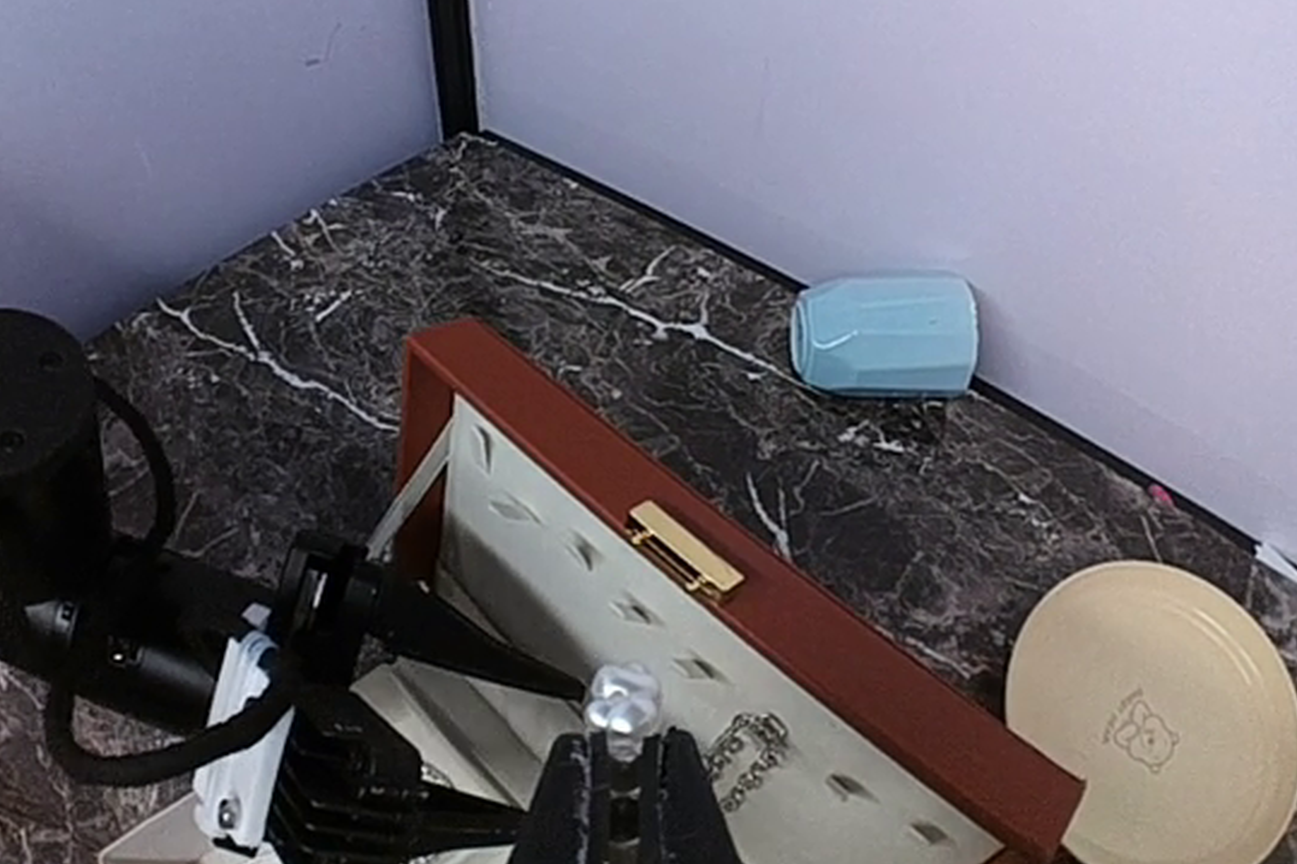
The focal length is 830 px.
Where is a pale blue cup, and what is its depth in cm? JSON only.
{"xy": [896, 335], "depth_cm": 49.3}
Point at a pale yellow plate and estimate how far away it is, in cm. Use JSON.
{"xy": [1149, 684], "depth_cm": 37.3}
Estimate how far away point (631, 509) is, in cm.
21.0
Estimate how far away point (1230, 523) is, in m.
0.470
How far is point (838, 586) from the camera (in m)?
0.438
